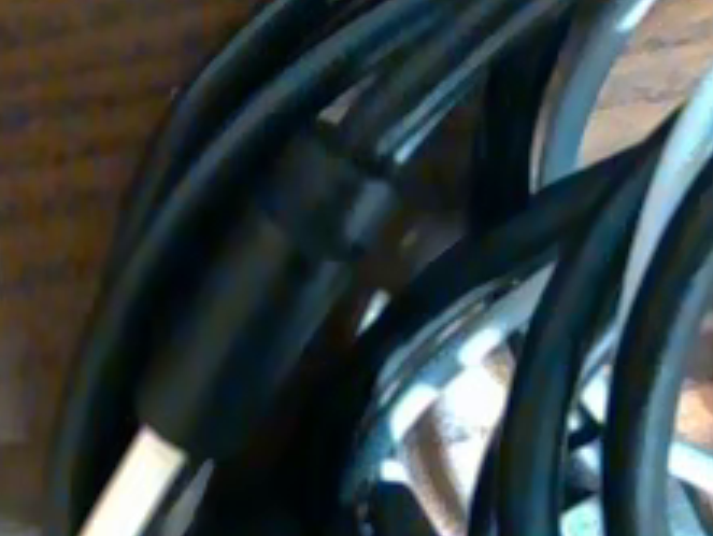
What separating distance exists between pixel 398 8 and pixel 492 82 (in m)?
0.011

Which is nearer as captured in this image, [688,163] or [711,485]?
[688,163]

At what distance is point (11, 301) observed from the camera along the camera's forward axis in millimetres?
82

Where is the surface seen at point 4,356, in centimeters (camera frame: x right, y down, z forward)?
(-2.9, 0.7, 8.4)

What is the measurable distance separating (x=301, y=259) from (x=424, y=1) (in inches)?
0.81

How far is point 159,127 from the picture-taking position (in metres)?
0.079

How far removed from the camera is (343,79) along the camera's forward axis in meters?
0.076

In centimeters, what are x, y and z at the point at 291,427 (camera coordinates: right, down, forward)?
(-0.5, 1.3, 8.7)

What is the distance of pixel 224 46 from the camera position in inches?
3.02

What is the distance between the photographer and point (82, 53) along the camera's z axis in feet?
0.247

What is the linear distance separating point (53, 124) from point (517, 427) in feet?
0.137

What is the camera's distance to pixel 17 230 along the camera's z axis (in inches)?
3.15

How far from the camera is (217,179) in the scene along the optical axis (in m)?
0.076

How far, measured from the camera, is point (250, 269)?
0.076m

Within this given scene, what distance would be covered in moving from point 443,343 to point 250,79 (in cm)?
2.6

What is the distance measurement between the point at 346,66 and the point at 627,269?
0.025 meters

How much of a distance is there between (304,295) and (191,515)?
23 millimetres

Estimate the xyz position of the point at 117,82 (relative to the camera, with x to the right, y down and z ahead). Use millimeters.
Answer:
(-18, -14, 77)

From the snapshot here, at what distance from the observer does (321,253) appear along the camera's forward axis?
7.6cm
